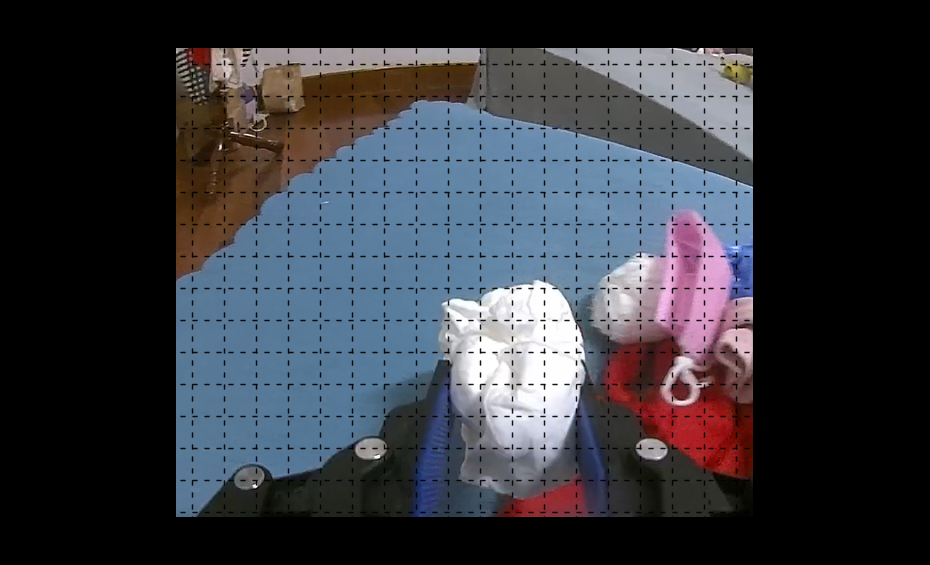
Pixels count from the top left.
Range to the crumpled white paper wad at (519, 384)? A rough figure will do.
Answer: The depth is 10 centimeters.
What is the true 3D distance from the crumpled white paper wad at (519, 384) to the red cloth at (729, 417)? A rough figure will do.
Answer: Looks like 12 centimeters.
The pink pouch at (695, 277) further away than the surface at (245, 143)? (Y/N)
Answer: N
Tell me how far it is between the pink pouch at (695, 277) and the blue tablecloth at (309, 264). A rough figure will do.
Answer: The distance is about 24 centimeters.
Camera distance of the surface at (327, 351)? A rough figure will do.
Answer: The surface at (327, 351) sits about 21 centimeters away.
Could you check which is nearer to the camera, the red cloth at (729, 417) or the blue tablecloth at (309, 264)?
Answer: It looks like the red cloth is nearer.
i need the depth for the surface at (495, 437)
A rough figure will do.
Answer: The surface at (495, 437) sits about 10 centimeters away.
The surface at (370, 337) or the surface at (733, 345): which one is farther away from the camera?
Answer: It's the surface at (370, 337).
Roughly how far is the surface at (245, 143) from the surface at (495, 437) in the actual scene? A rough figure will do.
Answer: Somewhere around 174 centimeters.
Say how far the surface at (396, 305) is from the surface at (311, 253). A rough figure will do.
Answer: Roughly 8 centimeters.
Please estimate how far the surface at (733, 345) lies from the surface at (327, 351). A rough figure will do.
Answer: My estimate is 20 centimeters.
